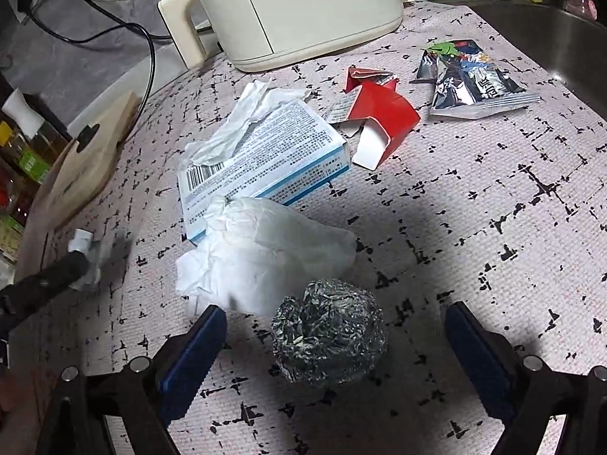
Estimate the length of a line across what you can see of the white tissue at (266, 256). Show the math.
Physical size ≈ 5.7 cm
Opposite edges: (265, 315), (267, 199)
Size in pixels = √((267 − 265)² + (315 − 199)²) = 116 px
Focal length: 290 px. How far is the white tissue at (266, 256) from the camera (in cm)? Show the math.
Depth = focal length × physical size ÷ size in pixels = 290 × 5.7 ÷ 116 = 14.2 cm
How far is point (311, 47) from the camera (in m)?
0.229
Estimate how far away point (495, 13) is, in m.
0.291
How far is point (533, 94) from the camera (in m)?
0.145
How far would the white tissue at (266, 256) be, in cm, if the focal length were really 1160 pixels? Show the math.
Depth = focal length × physical size ÷ size in pixels = 1160 × 5.7 ÷ 116 = 57.0 cm
